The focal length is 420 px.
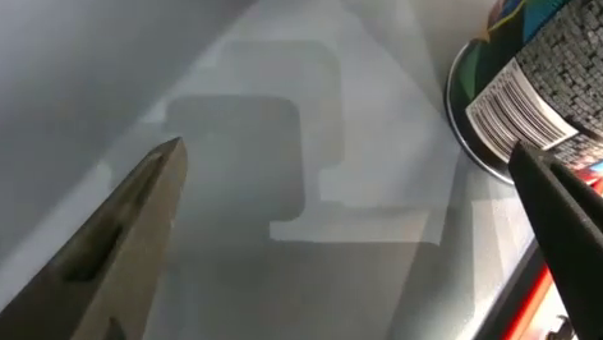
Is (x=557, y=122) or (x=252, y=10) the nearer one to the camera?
(x=557, y=122)

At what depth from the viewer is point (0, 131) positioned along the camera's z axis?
15.9 centimetres

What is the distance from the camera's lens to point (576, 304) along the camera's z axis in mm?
93

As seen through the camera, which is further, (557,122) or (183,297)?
(183,297)

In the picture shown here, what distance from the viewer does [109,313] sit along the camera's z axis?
0.08 m

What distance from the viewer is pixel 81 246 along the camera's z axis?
0.09m

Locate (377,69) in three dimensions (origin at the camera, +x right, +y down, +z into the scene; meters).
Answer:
(0.030, -0.039, 0.162)

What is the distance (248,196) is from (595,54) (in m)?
0.11

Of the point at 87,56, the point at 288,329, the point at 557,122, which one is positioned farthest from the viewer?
the point at 87,56

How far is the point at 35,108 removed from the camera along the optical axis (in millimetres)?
161

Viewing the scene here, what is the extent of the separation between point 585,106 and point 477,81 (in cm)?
4.0

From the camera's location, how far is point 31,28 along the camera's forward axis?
0.17m

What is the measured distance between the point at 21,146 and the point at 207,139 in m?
0.07

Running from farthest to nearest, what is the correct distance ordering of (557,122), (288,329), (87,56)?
(87,56) > (288,329) > (557,122)

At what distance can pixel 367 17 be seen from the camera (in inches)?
6.64

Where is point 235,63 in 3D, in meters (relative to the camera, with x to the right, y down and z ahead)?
(-0.026, -0.042, 0.165)

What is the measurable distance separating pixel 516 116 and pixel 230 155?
3.74 inches

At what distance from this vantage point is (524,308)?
13.3 centimetres

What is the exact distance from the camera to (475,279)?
13.8 centimetres

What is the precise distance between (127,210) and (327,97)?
89 mm

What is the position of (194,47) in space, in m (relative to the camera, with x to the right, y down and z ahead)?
(-0.042, -0.048, 0.168)

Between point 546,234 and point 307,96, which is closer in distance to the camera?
point 546,234

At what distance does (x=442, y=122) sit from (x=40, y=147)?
0.491ft
